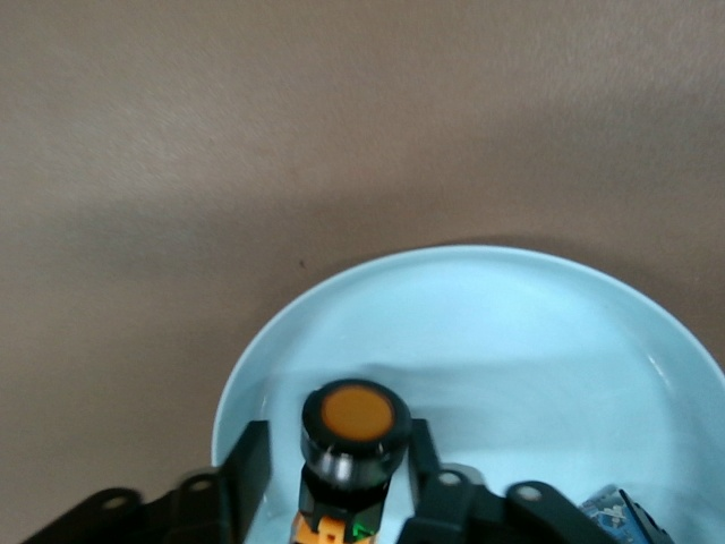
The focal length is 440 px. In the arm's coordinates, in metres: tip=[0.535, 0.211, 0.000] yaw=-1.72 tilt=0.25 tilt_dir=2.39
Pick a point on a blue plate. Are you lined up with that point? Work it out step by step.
Blue plate: at (544, 340)
Going straight down, the gripper lands at: (338, 442)
Gap right in the picture ≈ 0.071 m
Gap up in the picture ≈ 0.044 m
Picture right, in the arm's axes = (cos(yaw), sin(yaw)) = (cos(-1.72), sin(-1.72)) = (-0.149, -0.989)
Picture up, in the arm's axes = (-sin(yaw), cos(yaw)) = (0.989, -0.149)
Move = gap right × picture right + gap up × picture up = 0.071 × (-0.149, -0.989) + 0.044 × (0.989, -0.149) = (0.033, -0.077) m
New position = tip + move = (0.535, 0.211) + (0.033, -0.077) = (0.568, 0.134) m
Length of the move = √(0.033² + (-0.077)²) = 0.084 m
Lined up (within 0.02 m)? 0.084 ≥ 0.02, so no
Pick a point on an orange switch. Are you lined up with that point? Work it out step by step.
Orange switch: at (354, 422)
Going straight down, the gripper lands at: (338, 442)
Gap right in the picture ≈ 0.011 m
Gap up in the picture ≈ 0.023 m
Picture right, in the arm's axes = (cos(yaw), sin(yaw)) = (cos(-1.72), sin(-1.72)) = (-0.149, -0.989)
Picture up, in the arm's axes = (-sin(yaw), cos(yaw)) = (0.989, -0.149)
Move = gap right × picture right + gap up × picture up = 0.011 × (-0.149, -0.989) + 0.023 × (0.989, -0.149) = (0.021, -0.014) m
New position = tip + move = (0.535, 0.211) + (0.021, -0.014) = (0.556, 0.197) m
Length of the move = √(0.021² + (-0.014)²) = 0.025 m
Lined up (within 0.02 m)? 0.025 ≥ 0.02, so no
